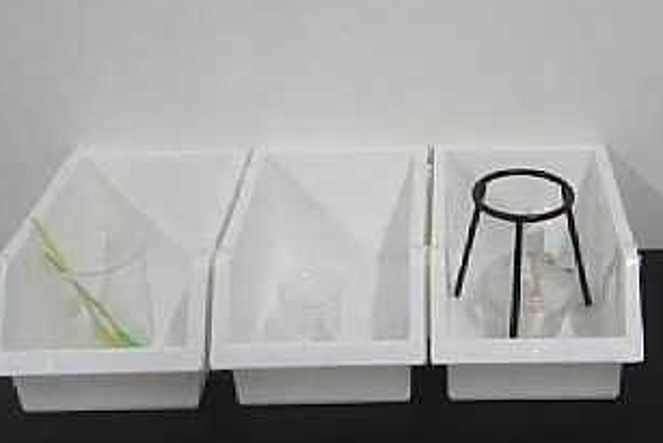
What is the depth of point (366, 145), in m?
0.944
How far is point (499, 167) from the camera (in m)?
0.944
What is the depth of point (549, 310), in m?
0.874
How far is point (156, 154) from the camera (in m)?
0.935
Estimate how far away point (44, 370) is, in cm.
76.5
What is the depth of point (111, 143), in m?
0.939
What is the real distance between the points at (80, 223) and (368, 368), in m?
0.311
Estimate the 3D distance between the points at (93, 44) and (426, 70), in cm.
28.3
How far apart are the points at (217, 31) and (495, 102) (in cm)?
24.6
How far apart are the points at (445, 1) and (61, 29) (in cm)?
32.6
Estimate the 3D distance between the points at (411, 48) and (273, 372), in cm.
30.0
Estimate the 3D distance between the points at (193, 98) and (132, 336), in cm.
20.6
